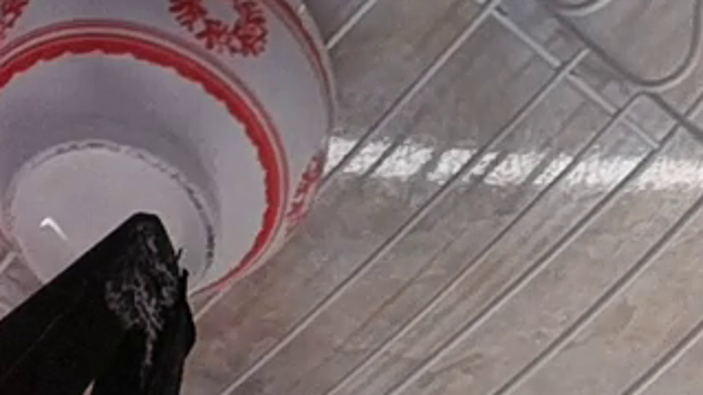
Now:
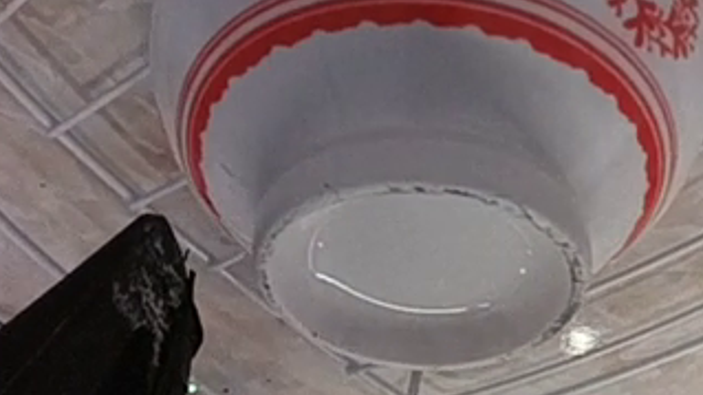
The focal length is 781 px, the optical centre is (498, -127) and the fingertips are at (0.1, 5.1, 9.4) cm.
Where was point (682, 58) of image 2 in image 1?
[252, 56]
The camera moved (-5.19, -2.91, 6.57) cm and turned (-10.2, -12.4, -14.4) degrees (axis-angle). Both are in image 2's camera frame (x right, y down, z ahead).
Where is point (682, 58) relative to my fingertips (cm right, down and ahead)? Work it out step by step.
In image 1: (252, 56)
Lens distortion: too large to triangulate
Estimated depth ≈ 11.8 cm
Right of the camera ≈ 2.9 cm
Down from the camera ≈ 2.9 cm
Offset = (right, down, depth) - fingertips = (2.9, 2.9, 11.8) - (0.1, 5.1, 9.4) = (2.8, -2.2, 2.4) cm
Between the fingers? no
